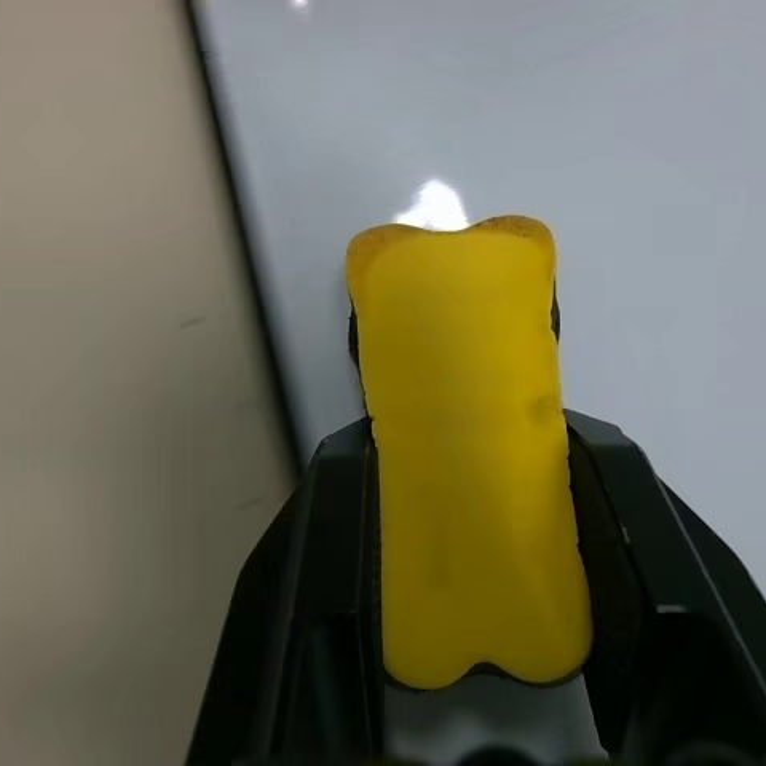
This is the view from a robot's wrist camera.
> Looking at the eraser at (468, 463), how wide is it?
1.0 inches
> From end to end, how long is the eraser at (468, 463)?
2.3 inches
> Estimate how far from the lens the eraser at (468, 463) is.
3.2 inches
